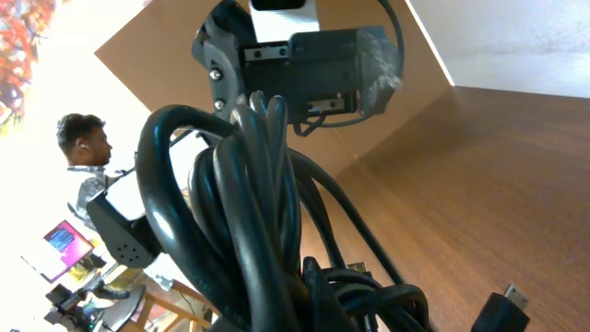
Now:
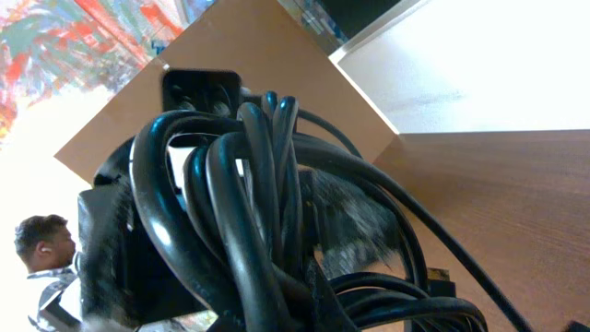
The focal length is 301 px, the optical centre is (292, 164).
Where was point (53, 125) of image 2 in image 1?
[88, 24]
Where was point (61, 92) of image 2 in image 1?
out of view
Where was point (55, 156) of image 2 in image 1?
[96, 53]
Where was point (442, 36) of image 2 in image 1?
out of view
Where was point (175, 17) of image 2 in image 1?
out of view
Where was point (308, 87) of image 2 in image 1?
[367, 16]
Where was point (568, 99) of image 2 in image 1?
out of view
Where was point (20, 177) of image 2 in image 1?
[58, 73]
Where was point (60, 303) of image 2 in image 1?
[107, 197]
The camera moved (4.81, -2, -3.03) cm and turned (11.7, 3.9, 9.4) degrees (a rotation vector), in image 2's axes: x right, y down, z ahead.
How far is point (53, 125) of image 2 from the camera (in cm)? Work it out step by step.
Match in image 1: (88, 24)
Lens distortion: small
With the camera's turn undone = (88, 24) rotated by (-11.7, -3.9, -9.4) degrees = (55, 123)
Shift in x = 55 - 53 = 2 px, too small to triangulate
Depth by eye ~ 235.9 cm
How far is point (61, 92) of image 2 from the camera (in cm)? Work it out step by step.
Match in image 1: out of view, so can't triangulate
Depth by eye ~ 235.4 cm
